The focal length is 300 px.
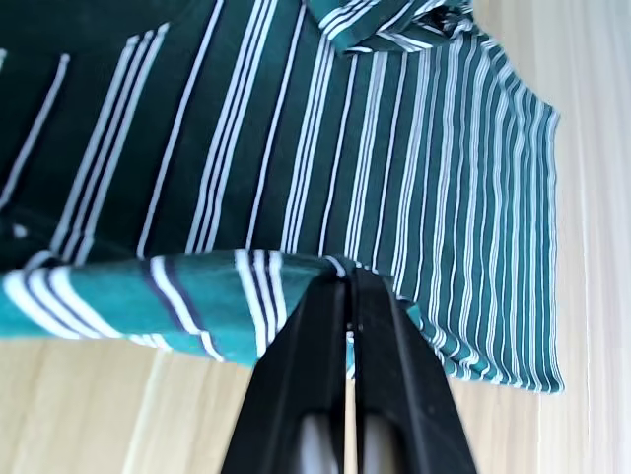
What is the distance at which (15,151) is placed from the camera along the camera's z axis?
0.12 m

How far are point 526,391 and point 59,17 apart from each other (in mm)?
443

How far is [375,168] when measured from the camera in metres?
0.22

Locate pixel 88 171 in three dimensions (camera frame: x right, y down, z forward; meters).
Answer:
(-0.102, -0.036, 0.130)

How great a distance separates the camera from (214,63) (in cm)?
16.0

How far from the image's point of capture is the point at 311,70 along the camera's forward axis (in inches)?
7.59

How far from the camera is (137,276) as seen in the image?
3.98 inches

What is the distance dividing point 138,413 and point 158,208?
0.315ft

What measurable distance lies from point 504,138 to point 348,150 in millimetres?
228

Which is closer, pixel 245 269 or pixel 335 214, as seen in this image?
pixel 245 269

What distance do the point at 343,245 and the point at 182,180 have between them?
10.1cm

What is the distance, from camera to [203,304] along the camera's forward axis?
109mm

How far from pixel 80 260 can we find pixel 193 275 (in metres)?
0.06

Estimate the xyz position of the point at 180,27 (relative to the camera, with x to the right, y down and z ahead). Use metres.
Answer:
(-0.073, -0.116, 0.152)

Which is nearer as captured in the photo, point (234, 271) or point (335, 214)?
point (234, 271)

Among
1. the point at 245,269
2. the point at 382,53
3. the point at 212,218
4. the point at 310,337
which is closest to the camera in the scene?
the point at 310,337

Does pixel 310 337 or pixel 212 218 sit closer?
pixel 310 337

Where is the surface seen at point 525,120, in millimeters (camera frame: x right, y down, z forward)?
(235, -156, 350)

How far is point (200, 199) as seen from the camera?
15.1 cm

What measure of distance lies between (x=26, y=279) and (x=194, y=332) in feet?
0.18

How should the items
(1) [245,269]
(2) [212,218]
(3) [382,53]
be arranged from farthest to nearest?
(3) [382,53] > (2) [212,218] > (1) [245,269]

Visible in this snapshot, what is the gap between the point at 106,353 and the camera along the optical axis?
13.6 cm

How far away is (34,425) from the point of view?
12.1 cm
